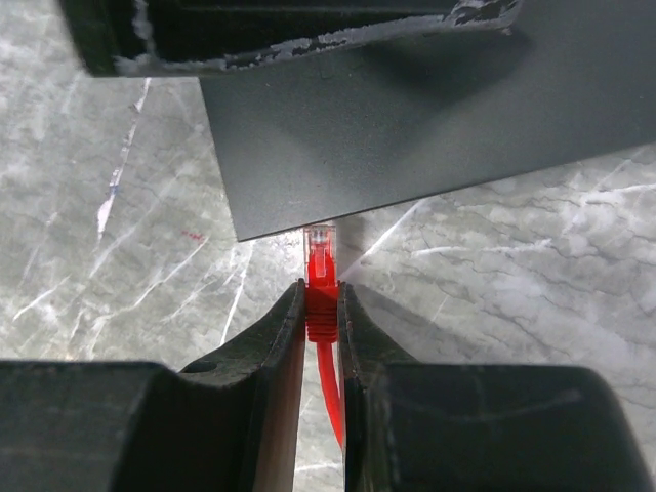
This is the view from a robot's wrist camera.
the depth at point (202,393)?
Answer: 4.3 cm
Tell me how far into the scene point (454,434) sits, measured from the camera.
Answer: 3.1 cm
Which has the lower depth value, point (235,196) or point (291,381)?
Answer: point (291,381)
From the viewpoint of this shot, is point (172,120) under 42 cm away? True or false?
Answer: true
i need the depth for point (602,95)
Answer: 10.6 cm
